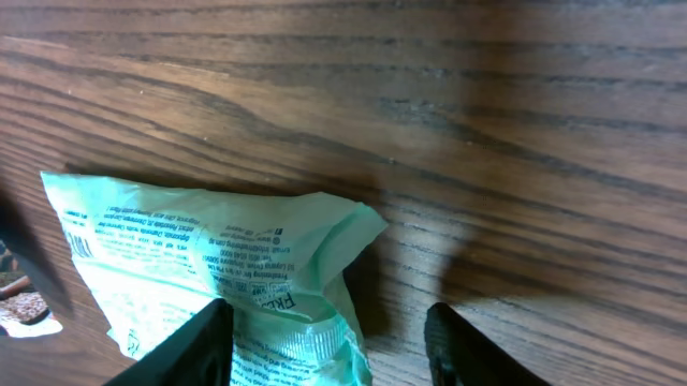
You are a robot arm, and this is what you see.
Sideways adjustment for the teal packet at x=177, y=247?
Estimate: 4.2 centimeters to the left.
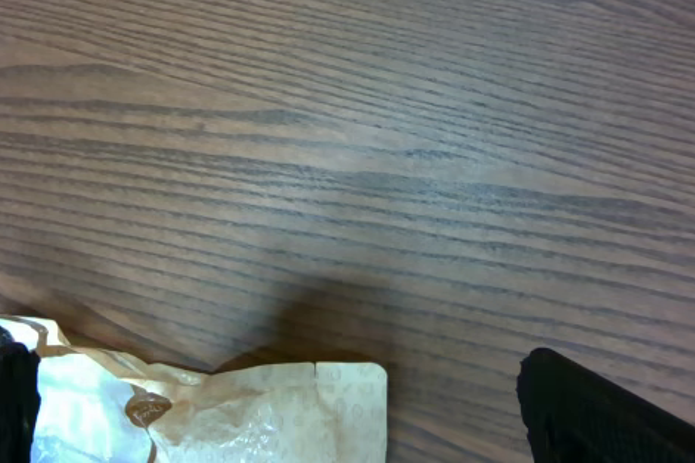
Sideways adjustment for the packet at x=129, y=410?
Estimate: 7.0 centimeters to the left.
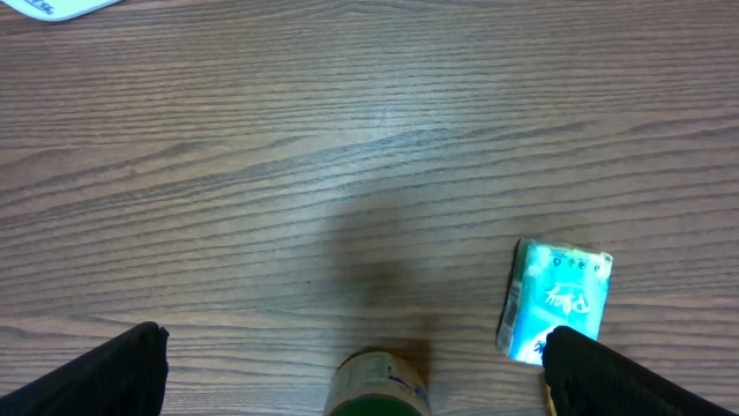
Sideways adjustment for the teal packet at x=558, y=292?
Estimate: 11.4 centimeters to the right.
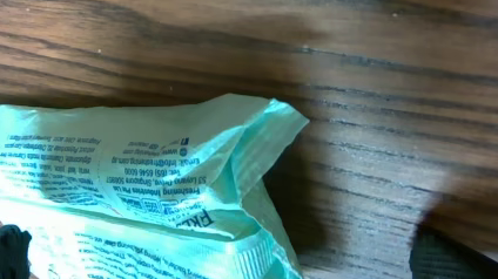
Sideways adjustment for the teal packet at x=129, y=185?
Estimate: 2.2 centimeters to the left.
